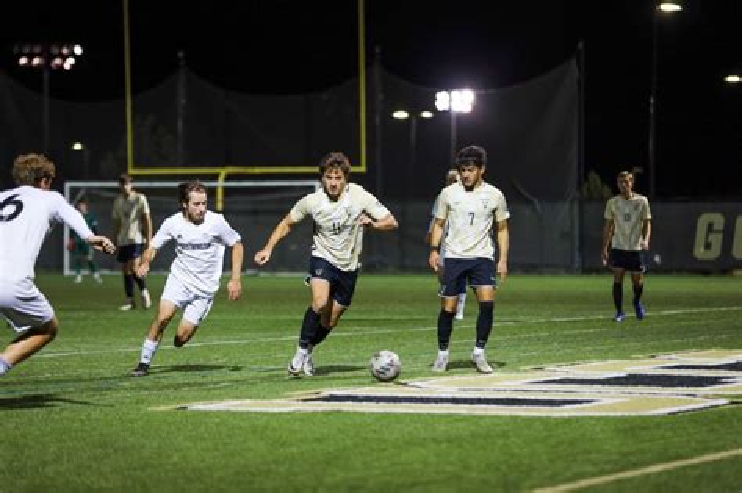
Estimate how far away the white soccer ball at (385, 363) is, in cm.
1534.4
